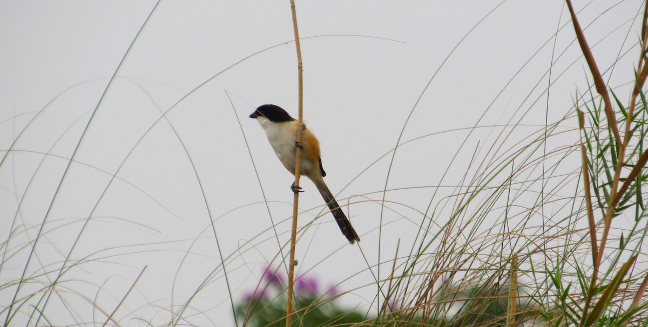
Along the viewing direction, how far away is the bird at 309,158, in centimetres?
~103.0 cm.
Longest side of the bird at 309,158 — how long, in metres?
~0.220 m.
